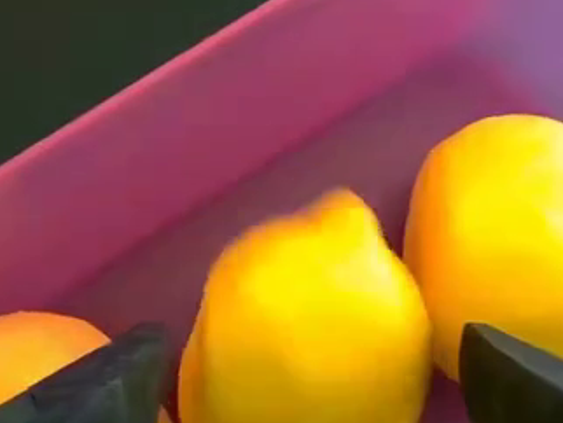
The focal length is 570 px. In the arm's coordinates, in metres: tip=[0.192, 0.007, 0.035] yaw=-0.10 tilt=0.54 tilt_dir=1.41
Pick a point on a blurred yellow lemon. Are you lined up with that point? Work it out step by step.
Blurred yellow lemon: at (308, 374)
Spot straight below the gripper: (295, 347)
Offset right in the picture ≈ 0.001 m
Offset up in the picture ≈ -0.005 m
Picture right, in the arm's axes = (cos(yaw), sin(yaw)) = (cos(-0.10), sin(-0.10)) = (0.995, -0.100)
Picture up, in the arm's axes = (-sin(yaw), cos(yaw)) = (0.100, 0.995)
Move = offset right * picture right + offset up * picture up = 0.001 * (0.995, -0.100) + (-0.005) * (0.100, 0.995) = (0.000, -0.005) m
Goal = tip + move = (0.192, 0.007) + (0.000, -0.005) = (0.192, 0.002) m
Distance to move = sqrt(0.000^2 + (-0.005)^2) = 0.005 m
Lined up (within 0.02 m)? 0.005 < 0.02, so yes
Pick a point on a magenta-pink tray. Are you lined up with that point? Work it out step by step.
Magenta-pink tray: at (203, 156)
Spot straight below the gripper: (295, 347)
Offset right in the picture ≈ -0.019 m
Offset up in the picture ≈ 0.047 m
Picture right, in the arm's axes = (cos(yaw), sin(yaw)) = (cos(-0.10), sin(-0.10)) = (0.995, -0.100)
Picture up, in the arm's axes = (-sin(yaw), cos(yaw)) = (0.100, 0.995)
Move = offset right * picture right + offset up * picture up = -0.019 * (0.995, -0.100) + 0.047 * (0.100, 0.995) = (-0.014, 0.049) m
Goal = tip + move = (0.192, 0.007) + (-0.014, 0.049) = (0.178, 0.056) m
Distance to move = sqrt((-0.014)^2 + 0.049^2) = 0.051 m
Lined up (within 0.02 m)? 0.051 >= 0.02, so no
